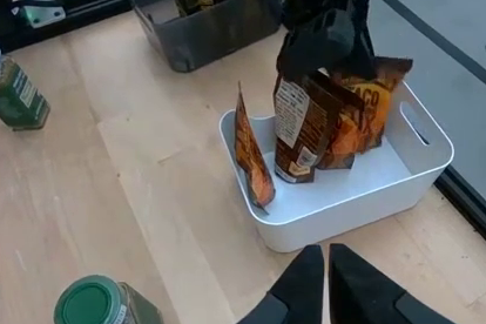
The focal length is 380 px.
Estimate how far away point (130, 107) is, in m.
0.50
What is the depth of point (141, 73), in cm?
52.9
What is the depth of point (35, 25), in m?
0.56
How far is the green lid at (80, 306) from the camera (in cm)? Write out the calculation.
Real span ≈ 4.4 cm
Endpoints: (55, 306), (121, 306)
Span in the image = 121 − 55 = 66 px
Distance = focal length × real span / span in the image = 380 × 4.4 / 66 = 25.3 cm
